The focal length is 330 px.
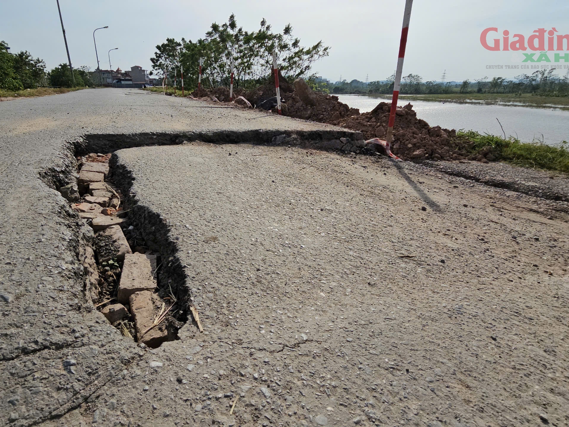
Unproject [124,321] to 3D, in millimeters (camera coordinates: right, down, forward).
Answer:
(-835, 560, 1608)

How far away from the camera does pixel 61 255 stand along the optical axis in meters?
1.70

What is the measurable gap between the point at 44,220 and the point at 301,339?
1.79 meters

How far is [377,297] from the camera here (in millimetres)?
1789

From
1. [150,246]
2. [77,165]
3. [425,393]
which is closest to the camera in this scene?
[425,393]

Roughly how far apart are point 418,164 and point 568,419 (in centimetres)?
375

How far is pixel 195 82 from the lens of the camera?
2765 cm

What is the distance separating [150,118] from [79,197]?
136 inches

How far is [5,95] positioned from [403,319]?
17.1 metres

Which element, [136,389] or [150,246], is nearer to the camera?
[136,389]

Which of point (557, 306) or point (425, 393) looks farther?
point (557, 306)

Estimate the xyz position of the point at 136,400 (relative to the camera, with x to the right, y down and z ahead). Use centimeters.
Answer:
(-51, 64, 107)

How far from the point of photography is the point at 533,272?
217cm

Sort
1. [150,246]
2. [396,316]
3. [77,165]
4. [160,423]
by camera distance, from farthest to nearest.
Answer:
[77,165]
[150,246]
[396,316]
[160,423]

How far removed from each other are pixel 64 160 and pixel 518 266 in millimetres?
4047

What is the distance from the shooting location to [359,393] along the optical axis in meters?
1.21

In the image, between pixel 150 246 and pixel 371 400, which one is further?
pixel 150 246

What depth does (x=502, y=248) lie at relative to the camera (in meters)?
2.45

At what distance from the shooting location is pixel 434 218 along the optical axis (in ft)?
9.45

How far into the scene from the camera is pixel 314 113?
7529 mm

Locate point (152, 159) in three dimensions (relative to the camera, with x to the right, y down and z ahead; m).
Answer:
(-1.55, -0.63, 3.63)

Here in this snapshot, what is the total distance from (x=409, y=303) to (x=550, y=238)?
1.60m

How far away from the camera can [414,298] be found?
181 centimetres
